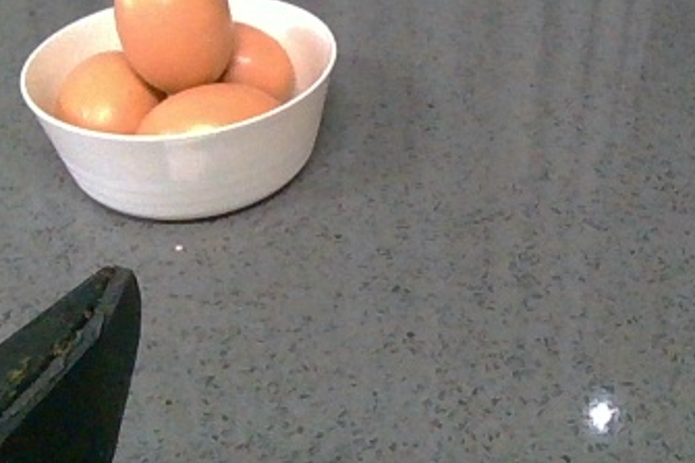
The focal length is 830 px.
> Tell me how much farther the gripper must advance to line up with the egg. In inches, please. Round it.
around 8 inches
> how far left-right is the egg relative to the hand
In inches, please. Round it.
left 4 inches
